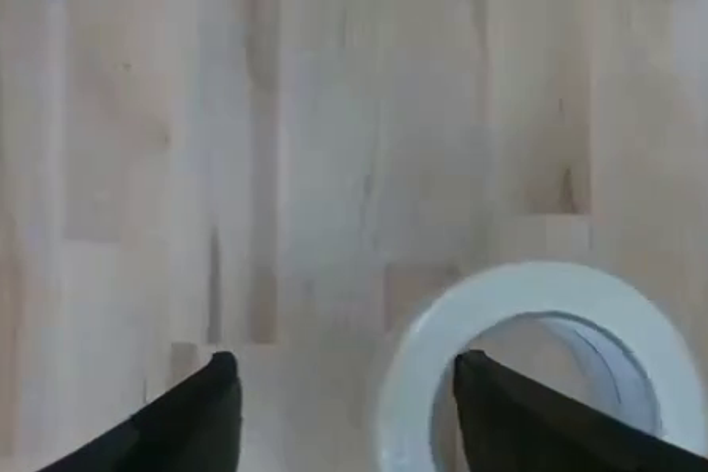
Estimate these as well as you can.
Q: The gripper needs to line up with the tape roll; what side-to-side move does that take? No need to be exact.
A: Right: 102 millimeters.
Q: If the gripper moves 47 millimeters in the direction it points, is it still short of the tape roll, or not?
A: Yes.
